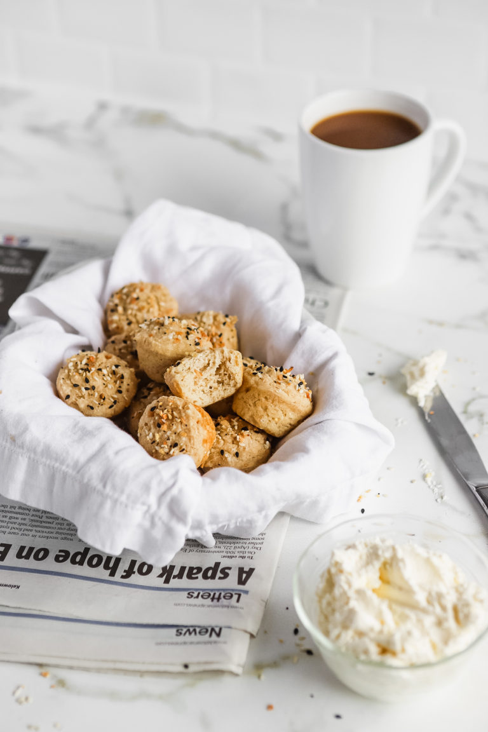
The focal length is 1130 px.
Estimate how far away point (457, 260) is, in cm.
71.5
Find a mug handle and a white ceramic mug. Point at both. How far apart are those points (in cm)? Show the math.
Mug handle: at (447, 162), depth ≈ 68.5 cm
White ceramic mug: at (371, 189), depth ≈ 64.2 cm
Gap in the image plane ≈ 5.6 cm
Depth gap = 68.5 - 64.2 = 4.3 cm
Distance = √(gap in the image plane² + depth gap²) = √(5.6² + 4.3²) = 7.1 cm
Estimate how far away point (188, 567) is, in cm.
54.3
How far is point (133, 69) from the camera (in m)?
0.884
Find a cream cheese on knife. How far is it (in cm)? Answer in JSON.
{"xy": [424, 375], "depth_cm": 62.0}
